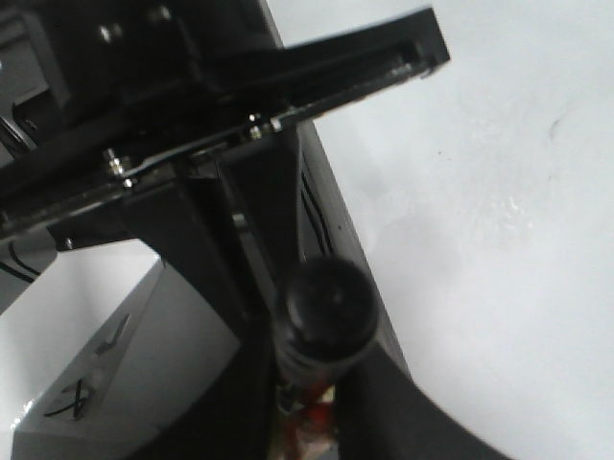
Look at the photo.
How far back from the lens is pixel (538, 194)?
a. 115 centimetres
b. 27 centimetres
c. 56 centimetres
b. 27 centimetres
Estimate the distance between the camera and pixel (257, 308).
a. 14 centimetres
b. 5 centimetres
c. 8 centimetres
a. 14 centimetres
Where along the depth axis is pixel (385, 209), counting from the camera?
a. 34 centimetres
b. 24 centimetres
c. 17 centimetres
a. 34 centimetres
